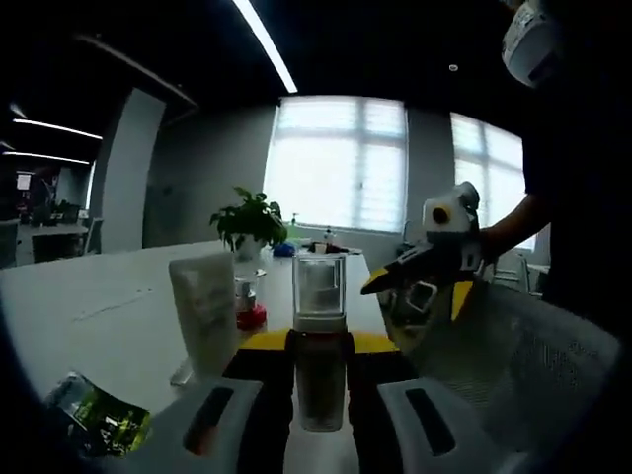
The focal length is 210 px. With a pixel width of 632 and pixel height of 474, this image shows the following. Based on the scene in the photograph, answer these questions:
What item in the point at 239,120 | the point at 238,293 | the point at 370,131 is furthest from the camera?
the point at 239,120

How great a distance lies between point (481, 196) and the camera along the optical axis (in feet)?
6.89

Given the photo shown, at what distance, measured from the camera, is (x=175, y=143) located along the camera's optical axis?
8.824 ft

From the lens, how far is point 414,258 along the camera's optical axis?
270mm

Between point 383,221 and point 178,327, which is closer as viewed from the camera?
point 178,327

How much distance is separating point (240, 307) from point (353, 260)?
117.0 cm

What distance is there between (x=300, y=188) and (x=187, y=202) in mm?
1781

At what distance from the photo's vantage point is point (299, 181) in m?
2.50

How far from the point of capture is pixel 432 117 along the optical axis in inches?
84.32

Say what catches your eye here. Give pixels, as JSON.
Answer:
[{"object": "white table", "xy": [118, 327]}]

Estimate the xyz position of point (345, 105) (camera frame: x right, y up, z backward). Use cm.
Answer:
(33.3, 173.9, -235.8)

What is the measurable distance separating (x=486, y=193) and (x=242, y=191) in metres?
2.85

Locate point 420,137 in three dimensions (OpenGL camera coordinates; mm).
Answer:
(1259, 1242, -2196)

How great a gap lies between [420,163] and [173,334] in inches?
104.81

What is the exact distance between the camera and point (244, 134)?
2.53m

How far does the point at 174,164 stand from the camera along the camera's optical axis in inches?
105.93

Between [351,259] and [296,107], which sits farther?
[296,107]

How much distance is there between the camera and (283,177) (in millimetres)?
2535
